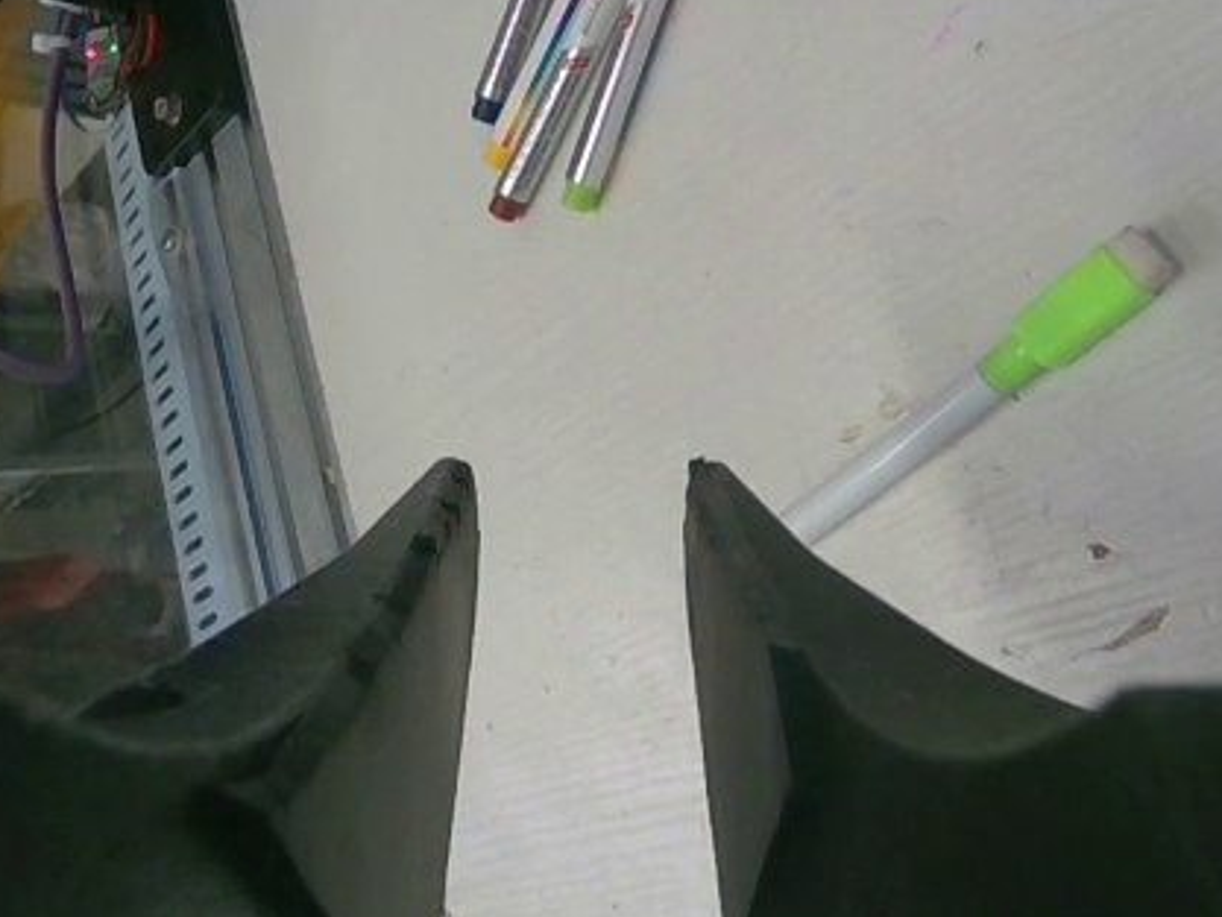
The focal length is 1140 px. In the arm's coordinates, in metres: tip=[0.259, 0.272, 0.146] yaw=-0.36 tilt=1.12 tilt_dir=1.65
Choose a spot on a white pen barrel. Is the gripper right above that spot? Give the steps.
White pen barrel: at (971, 399)
Going straight down, the gripper lands at: (985, 464)
Error right in the image ≈ -0.001 m
Error up in the image ≈ 0.015 m
Image right, in the arm's axes = (cos(yaw), sin(yaw)) = (cos(-0.36), sin(-0.36)) = (0.936, -0.352)
Image up, in the arm's axes = (-sin(yaw), cos(yaw)) = (0.352, 0.936)
Move = error right × image right + error up × image up = -0.001 × (0.936, -0.352) + 0.015 × (0.352, 0.936) = (0.004, 0.014) m
Goal = tip + move = (0.259, 0.272) + (0.004, 0.014) = (0.263, 0.286) m
Distance to move = √(0.004² + 0.014²) = 0.015 m
Lined up (within 0.02 m)? 0.015 < 0.02, so yes
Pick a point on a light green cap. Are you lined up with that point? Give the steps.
Light green cap: at (1126, 270)
Going straight down, the gripper lands at: (985, 464)
Error right in the image ≈ 0.034 m
Error up in the image ≈ 0.038 m
Image right, in the arm's axes = (cos(yaw), sin(yaw)) = (cos(-0.36), sin(-0.36)) = (0.936, -0.352)
Image up, in the arm's axes = (-sin(yaw), cos(yaw)) = (0.352, 0.936)
Move = error right × image right + error up × image up = 0.034 × (0.936, -0.352) + 0.038 × (0.352, 0.936) = (0.045, 0.024) m
Goal = tip + move = (0.259, 0.272) + (0.045, 0.024) = (0.304, 0.296) m
Distance to move = √(0.045² + 0.024²) = 0.051 m
Lined up (within 0.02 m)? 0.051 ≥ 0.02, so no
